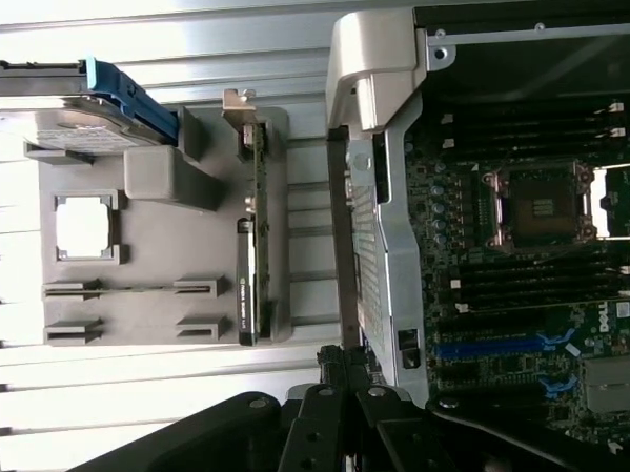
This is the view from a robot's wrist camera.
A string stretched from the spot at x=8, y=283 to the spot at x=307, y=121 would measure 31 cm.
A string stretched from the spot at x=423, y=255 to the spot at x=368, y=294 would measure 10 cm.
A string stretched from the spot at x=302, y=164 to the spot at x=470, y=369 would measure 23 cm.
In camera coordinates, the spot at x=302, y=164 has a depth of 37 cm.
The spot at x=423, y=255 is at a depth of 35 cm.
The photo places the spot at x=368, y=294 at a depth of 28 cm.
